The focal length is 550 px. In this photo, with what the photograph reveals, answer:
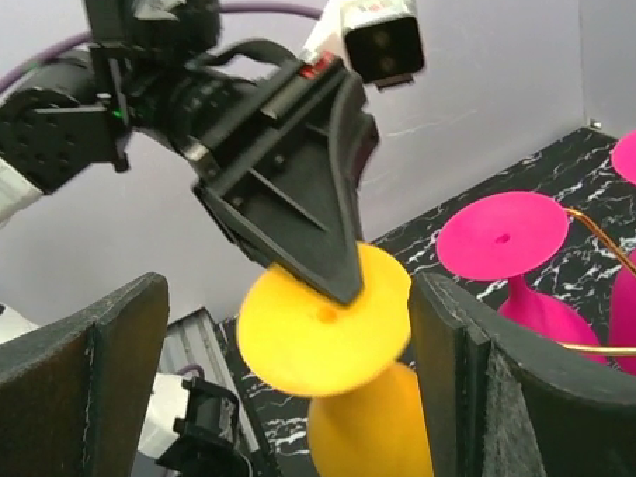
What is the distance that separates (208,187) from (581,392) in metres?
0.21

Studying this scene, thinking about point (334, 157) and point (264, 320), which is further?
point (334, 157)

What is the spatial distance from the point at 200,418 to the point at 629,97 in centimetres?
79.7

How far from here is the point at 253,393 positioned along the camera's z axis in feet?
2.36

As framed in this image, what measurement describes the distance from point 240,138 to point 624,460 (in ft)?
0.78

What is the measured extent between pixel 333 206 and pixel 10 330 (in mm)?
351

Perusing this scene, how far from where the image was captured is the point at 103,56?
0.993 feet

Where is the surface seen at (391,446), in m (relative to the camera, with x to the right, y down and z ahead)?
(0.035, 0.099, 0.265)

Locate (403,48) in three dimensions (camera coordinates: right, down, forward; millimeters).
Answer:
(48, -108, 308)

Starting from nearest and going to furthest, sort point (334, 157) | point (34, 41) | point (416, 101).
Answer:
point (334, 157) → point (34, 41) → point (416, 101)

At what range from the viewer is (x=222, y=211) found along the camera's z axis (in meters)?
0.26

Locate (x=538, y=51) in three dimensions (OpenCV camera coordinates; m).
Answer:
(0.353, -0.301, 0.871)

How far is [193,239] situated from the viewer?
2.641ft

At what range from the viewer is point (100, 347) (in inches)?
3.92

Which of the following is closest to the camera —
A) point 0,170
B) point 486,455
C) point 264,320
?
point 486,455

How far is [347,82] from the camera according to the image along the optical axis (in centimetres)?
27.9

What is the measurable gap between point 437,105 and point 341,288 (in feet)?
2.24

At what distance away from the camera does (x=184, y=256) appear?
81.4 cm

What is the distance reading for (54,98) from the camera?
0.31 meters

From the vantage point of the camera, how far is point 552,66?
2.942ft

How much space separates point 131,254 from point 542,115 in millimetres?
709

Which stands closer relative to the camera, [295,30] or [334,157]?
[334,157]

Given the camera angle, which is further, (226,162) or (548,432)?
(226,162)
